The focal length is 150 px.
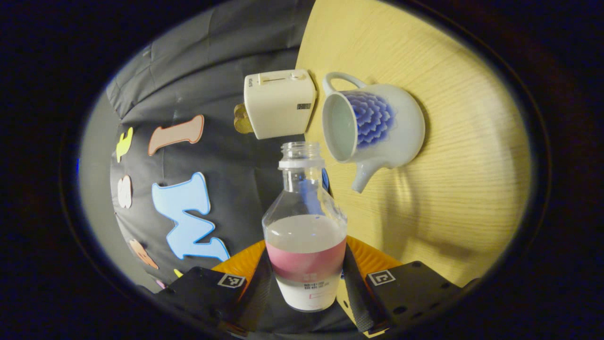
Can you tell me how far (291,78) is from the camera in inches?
10.38

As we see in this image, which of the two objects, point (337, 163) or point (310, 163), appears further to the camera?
point (337, 163)

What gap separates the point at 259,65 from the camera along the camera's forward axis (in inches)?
20.03

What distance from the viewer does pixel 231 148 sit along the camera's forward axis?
481 mm

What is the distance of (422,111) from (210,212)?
599 millimetres

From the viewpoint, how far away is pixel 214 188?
0.457m

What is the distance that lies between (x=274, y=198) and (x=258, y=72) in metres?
0.607

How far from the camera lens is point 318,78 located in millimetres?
273

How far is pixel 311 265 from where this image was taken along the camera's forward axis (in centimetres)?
8.2

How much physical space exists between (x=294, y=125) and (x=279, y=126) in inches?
1.64

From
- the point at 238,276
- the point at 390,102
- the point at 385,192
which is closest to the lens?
the point at 238,276

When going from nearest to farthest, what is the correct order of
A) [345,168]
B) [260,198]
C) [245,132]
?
[345,168] < [245,132] < [260,198]

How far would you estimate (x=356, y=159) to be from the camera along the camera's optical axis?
0.108 meters

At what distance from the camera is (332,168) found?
0.360m

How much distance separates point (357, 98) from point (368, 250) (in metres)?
0.131

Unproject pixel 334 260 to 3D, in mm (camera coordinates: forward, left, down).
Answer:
(87, -22, 70)

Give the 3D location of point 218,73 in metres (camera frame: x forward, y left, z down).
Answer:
(0.479, 0.394, -0.529)

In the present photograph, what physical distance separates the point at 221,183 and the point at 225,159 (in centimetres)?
9.6

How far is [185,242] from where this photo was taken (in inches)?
16.10

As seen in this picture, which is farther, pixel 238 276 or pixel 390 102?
pixel 390 102

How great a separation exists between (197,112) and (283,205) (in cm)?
64.1

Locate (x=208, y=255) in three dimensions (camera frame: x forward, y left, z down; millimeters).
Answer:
(421, 367, 368)

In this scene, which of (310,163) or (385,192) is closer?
(310,163)
